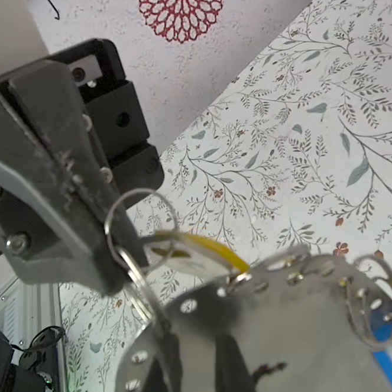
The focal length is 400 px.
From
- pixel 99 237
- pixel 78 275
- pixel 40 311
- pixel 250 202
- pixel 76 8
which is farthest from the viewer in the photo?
pixel 40 311

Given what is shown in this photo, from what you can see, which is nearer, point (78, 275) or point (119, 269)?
point (119, 269)

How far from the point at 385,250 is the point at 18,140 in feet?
1.237

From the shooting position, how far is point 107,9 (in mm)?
651

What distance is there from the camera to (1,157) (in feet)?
0.360

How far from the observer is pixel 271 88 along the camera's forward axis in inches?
25.31

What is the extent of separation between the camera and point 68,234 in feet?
0.314

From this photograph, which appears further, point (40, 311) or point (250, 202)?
point (40, 311)

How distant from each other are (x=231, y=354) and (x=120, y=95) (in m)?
0.115

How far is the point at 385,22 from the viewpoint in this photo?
22.01 inches

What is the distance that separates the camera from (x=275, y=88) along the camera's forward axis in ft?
2.091

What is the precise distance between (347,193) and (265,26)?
17.69 inches

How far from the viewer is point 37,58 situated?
5.83 inches

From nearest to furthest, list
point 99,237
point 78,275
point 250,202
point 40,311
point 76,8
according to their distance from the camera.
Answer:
point 99,237, point 78,275, point 250,202, point 76,8, point 40,311

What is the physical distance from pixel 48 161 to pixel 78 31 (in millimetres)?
624

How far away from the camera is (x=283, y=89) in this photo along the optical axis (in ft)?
2.039

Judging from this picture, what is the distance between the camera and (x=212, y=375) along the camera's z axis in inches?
4.08

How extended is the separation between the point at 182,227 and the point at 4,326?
1.310 ft

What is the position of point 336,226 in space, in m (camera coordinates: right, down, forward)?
(0.154, 0.028, 0.445)

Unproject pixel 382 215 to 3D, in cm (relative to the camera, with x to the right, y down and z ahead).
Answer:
(19.4, 1.6, 41.8)

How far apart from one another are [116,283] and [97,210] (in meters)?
0.016

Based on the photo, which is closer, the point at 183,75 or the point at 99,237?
the point at 99,237

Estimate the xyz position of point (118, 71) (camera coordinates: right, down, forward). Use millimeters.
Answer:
(-34, -52, 169)
